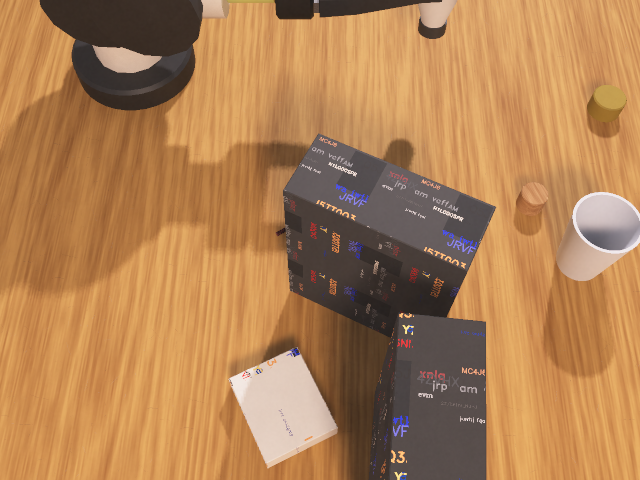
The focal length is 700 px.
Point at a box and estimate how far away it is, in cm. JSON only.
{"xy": [283, 406], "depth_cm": 63.6}
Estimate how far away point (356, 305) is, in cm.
66.7
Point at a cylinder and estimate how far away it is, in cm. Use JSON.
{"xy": [532, 199], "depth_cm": 74.4}
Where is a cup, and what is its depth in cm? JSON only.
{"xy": [601, 229], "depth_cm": 71.6}
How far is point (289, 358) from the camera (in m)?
0.66
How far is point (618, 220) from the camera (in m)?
0.69
